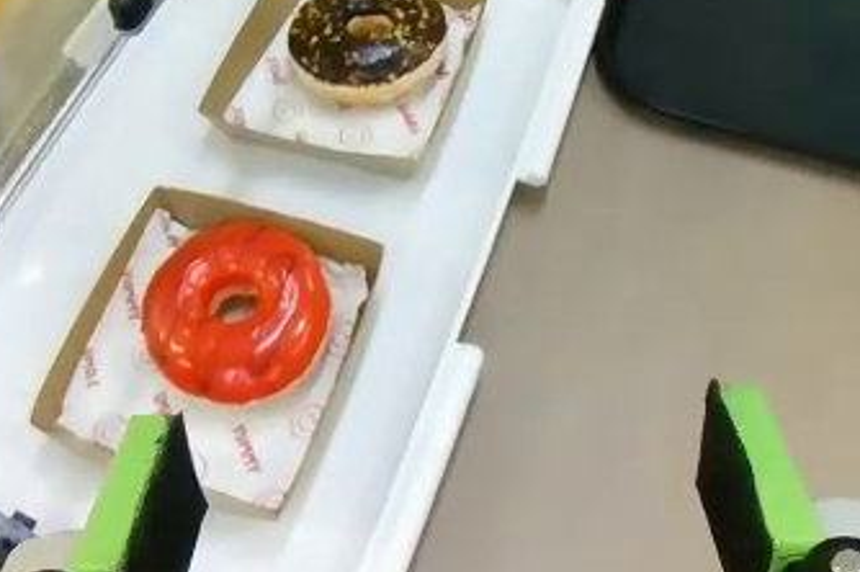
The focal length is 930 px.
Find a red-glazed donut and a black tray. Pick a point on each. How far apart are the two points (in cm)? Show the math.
Red-glazed donut: pixel (240, 359), depth ≈ 41.5 cm
Black tray: pixel (796, 9), depth ≈ 56.2 cm
Difference in the image plane ≈ 38.4 cm
Depth difference = 56.2 - 41.5 = 14.7 cm
Distance = √(difference in the image plane² + depth difference²) = √(38.4² + 14.7²) = 41.1 cm
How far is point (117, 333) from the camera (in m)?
0.452
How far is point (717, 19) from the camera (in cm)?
55.9
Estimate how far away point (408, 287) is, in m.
0.465
